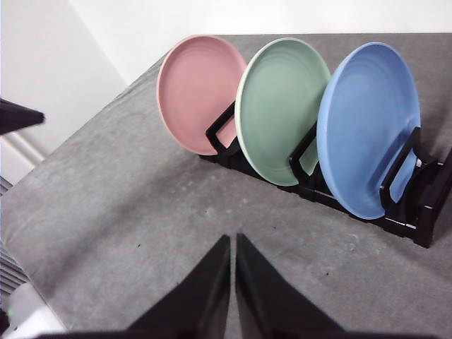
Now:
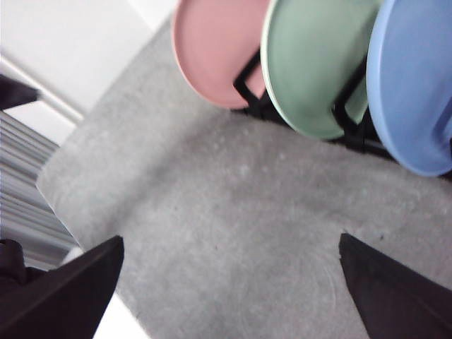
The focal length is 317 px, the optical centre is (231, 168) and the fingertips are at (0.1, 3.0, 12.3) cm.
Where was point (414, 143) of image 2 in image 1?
[353, 192]
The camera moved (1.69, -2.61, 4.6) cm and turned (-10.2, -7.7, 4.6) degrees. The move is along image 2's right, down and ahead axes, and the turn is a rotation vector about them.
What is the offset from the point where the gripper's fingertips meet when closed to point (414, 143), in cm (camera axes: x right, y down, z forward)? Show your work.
Match in image 1: (353, 192)
Lens distortion: small
Corrected for the turn = (353, 192) rotated by (10.2, 7.7, -4.6) degrees = (405, 123)
Shift in y = 123 - 143 = -20 px
Pixels from centre = 123 - 168 = -45 px
Depth = (focal length · move down - pixels from centre · move ahead) / shift = (317 · (-2.61) - (-45) · 4.6) / (-20) = (-827.37 - (-207)) / (-20) = -620.37 / (-20) = 31.0 cm
Right of the camera ≈ 17.7 cm
Down from the camera ≈ -2.4 cm
Offset = (right, down, depth) - fingertips = (17.7, -2.4, 31.0) - (0.1, 3.0, 12.3) = (17.6, -5.4, 18.7) cm
Between the fingers? no
